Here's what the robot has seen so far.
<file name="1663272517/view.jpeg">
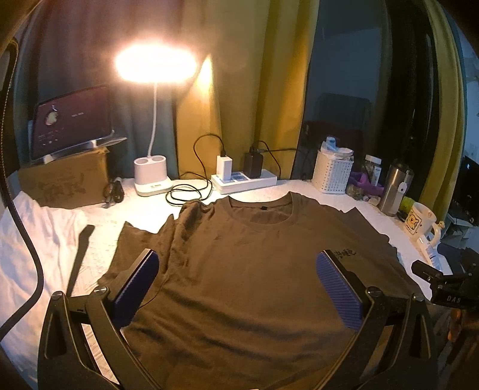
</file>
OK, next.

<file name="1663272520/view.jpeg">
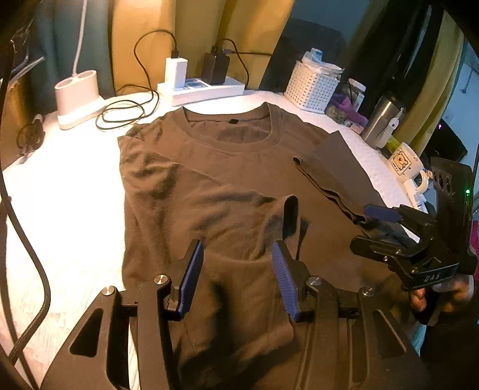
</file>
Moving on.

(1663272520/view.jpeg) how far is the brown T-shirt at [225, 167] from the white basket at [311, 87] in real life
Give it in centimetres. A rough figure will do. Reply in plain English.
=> Approximately 33cm.
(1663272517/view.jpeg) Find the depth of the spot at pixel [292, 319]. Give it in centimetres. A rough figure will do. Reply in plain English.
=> That's 20cm.
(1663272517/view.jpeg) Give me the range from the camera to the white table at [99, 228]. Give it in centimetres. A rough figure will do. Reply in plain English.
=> Somewhere near 29cm.
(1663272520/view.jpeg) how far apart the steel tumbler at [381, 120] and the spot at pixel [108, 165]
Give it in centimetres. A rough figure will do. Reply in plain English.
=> About 58cm apart.
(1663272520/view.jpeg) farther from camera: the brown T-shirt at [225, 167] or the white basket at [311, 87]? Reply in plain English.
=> My answer is the white basket.
